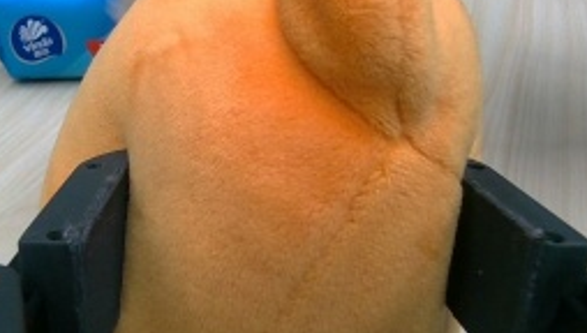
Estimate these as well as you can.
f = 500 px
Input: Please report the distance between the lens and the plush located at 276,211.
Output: About 7.5 centimeters from the camera.
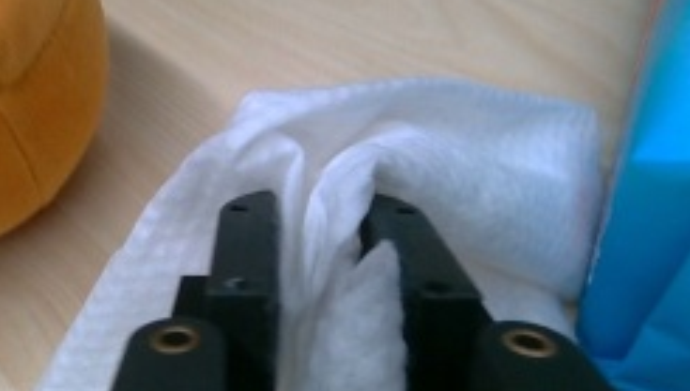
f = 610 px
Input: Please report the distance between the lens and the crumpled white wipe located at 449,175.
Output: About 10.7 centimeters from the camera.
